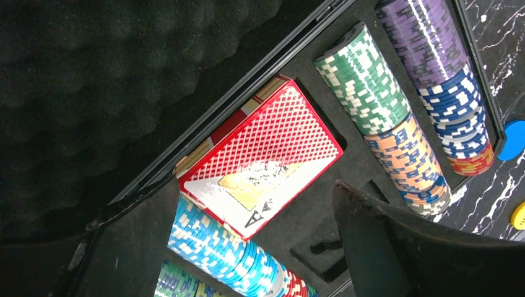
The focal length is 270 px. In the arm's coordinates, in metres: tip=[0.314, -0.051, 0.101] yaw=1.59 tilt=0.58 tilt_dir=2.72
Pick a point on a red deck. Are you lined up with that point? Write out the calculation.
Red deck: at (262, 158)
Going straight down, the gripper lands at: (247, 172)
Offset right in the picture ~ 0.010 m
Offset up in the picture ~ 0.008 m
Picture right, in the arm's axes = (cos(yaw), sin(yaw)) = (cos(1.59), sin(1.59)) = (-0.019, 1.000)
Picture up, in the arm's axes = (-sin(yaw), cos(yaw)) = (-1.000, -0.019)
Move = offset right * picture right + offset up * picture up = 0.010 * (-0.019, 1.000) + 0.008 * (-1.000, -0.019) = (-0.008, 0.010) m
Target = tip + move = (0.314, -0.051) + (-0.008, 0.010) = (0.306, -0.041) m
Length of the move = sqrt((-0.008)**2 + 0.010**2) = 0.013 m
Lined up (within 0.02 m)? 0.013 < 0.02, so yes
